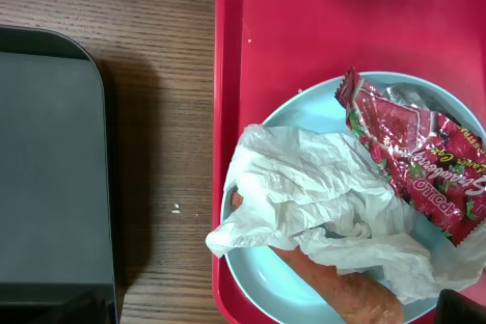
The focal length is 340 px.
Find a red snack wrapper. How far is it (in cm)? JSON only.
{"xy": [440, 170], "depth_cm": 21.4}
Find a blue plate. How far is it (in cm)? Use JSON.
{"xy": [278, 292], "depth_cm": 24.2}
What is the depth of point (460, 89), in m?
0.22
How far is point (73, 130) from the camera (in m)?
0.20
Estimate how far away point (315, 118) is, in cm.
21.0
